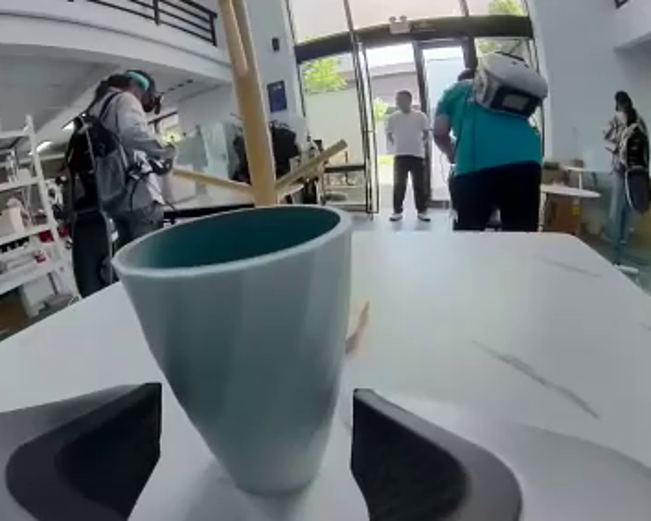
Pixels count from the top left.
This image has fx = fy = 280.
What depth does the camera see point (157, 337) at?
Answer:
I'd estimate 0.063 metres.
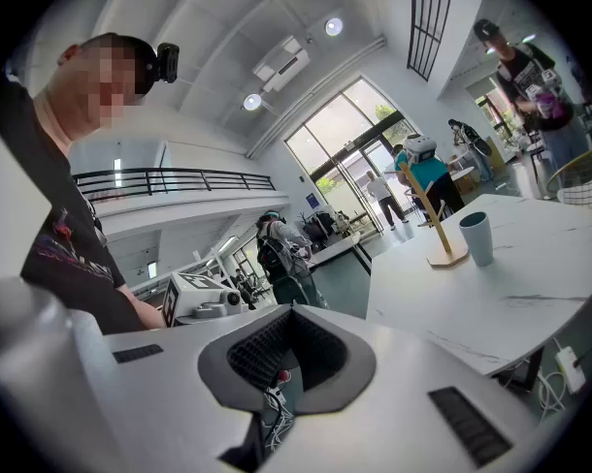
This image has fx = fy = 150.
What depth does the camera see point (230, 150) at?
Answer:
I'd estimate 4.210 metres.
